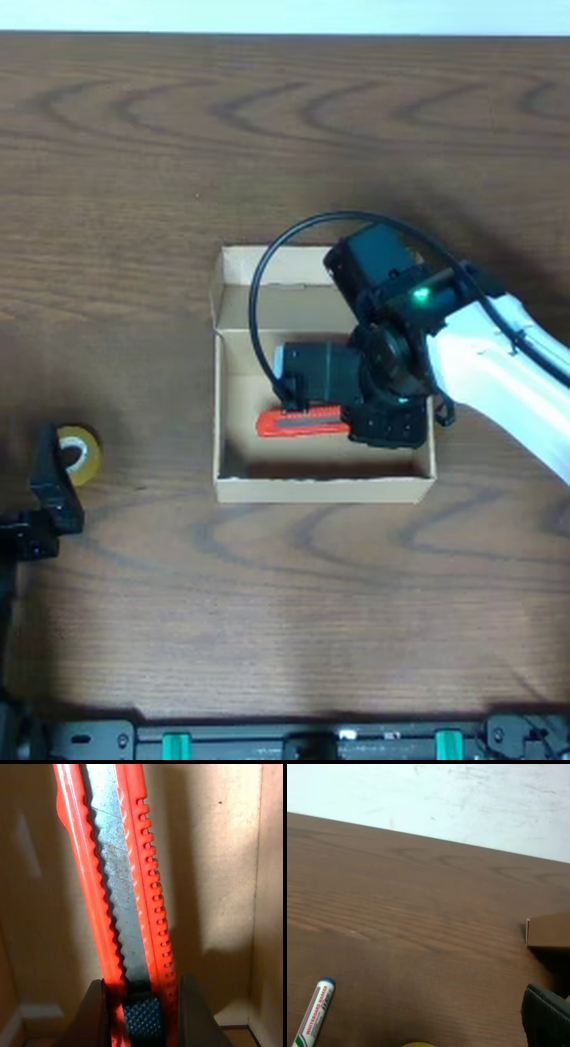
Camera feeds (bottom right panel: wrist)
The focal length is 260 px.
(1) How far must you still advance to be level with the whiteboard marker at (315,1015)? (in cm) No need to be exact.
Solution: 8 centimetres
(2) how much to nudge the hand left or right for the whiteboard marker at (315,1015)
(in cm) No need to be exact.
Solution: Left 7 centimetres
